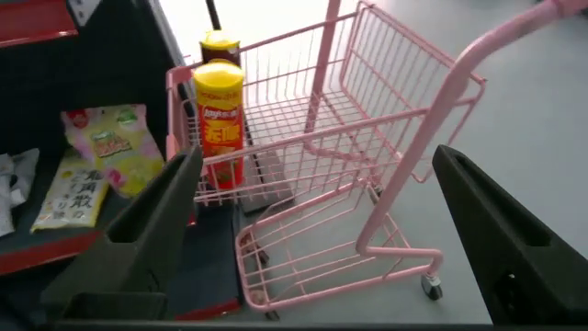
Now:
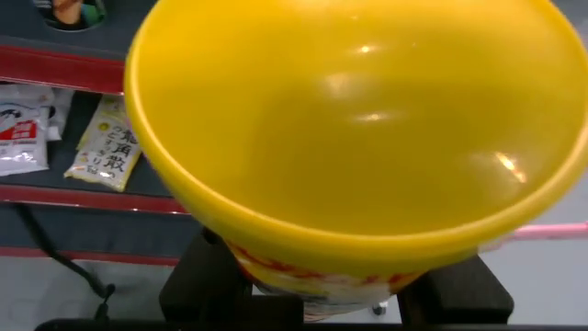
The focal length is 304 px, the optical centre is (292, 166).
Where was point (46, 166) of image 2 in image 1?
[11, 229]
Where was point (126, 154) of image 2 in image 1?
[92, 191]
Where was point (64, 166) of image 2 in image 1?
[30, 221]
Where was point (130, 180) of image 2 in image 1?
[100, 215]
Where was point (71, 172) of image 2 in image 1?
[37, 225]
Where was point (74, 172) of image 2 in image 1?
[41, 223]
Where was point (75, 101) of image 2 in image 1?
[40, 167]
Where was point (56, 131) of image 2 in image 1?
[19, 194]
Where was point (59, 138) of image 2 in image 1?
[23, 200]
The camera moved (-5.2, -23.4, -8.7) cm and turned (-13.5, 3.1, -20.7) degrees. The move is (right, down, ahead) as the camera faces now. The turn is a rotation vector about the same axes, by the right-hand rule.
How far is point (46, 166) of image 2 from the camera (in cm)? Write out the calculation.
Match in image 1: (11, 229)
Lens distortion: small
Without the rotation = (11, 229) rotated by (13.5, -3.1, 20.7) degrees = (-18, 46)
Shift in y = 46 − 166 = -120 px
Pixels from centre = 46 − 166 = -120 px
Depth = (focal length × move down − pixels from centre × move ahead) / shift = (304 × (-23.4) − (-120) × (-8.7)) / (-120) = (-7113.6 − 1044) / (-120) = -8157.6 / (-120) = 68.0 cm
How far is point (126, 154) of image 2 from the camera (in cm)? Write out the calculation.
Match in image 1: (92, 191)
Lens distortion: small
Without the rotation = (92, 191) rotated by (13.5, -3.1, 20.7) degrees = (77, 38)
Shift in y = 38 − 154 = -116 px
Pixels from centre = 38 − 166 = -128 px
Depth = (focal length × move down − pixels from centre × move ahead) / shift = (304 × (-23.4) − (-128) × (-8.7)) / (-116) = (-7113.6 − 1113.6) / (-116) = -8227.2 / (-116) = 70.9 cm
